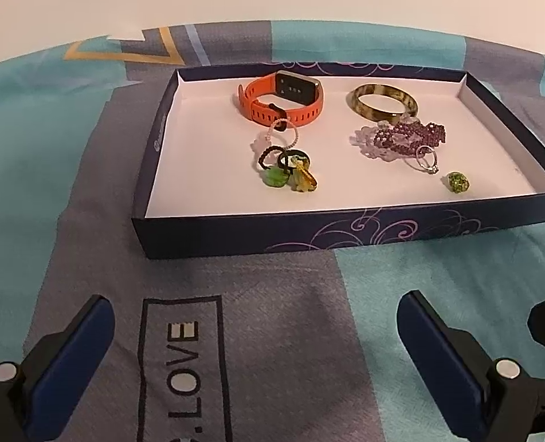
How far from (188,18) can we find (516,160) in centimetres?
35.9

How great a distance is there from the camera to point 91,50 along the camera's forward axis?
32.3cm

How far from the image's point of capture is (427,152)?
245 mm

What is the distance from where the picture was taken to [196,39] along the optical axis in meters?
0.335

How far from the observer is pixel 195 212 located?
8.06 inches

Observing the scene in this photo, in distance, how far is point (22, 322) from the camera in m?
0.148

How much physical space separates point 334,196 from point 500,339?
13.2 cm

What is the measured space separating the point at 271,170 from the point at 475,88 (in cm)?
24.1

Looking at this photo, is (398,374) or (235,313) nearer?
(398,374)

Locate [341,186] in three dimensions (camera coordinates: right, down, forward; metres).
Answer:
(0.044, -0.022, 0.223)

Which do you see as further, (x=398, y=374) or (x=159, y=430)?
(x=398, y=374)

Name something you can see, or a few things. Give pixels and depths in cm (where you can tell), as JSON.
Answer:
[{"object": "cardboard tray", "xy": [355, 224], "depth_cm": 17.6}, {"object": "rubbery orange watch", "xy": [282, 104]}]

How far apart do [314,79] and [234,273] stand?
0.183 m

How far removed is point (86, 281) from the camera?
0.170 metres

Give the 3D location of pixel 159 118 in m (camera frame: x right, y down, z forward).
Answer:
(-0.079, -0.071, 0.229)

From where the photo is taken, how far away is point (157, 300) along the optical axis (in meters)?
0.165

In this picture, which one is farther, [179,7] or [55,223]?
[179,7]

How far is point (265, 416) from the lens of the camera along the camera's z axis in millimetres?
131
